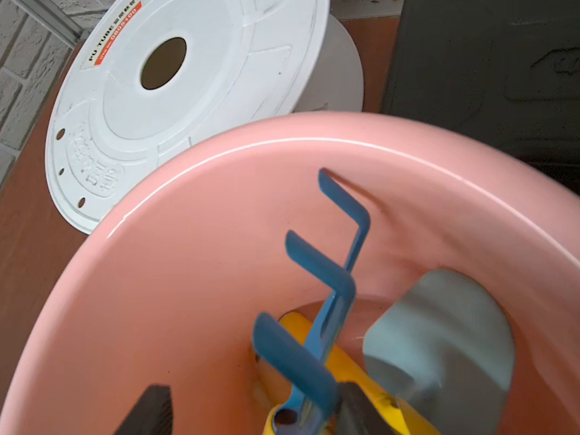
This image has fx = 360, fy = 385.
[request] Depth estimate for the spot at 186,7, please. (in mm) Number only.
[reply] 327
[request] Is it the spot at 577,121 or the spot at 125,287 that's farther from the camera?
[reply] spot at 577,121
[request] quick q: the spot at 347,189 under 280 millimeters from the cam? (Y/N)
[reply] Y
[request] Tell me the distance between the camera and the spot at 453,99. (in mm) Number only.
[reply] 227
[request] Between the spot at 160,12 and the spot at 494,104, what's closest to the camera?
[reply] spot at 494,104
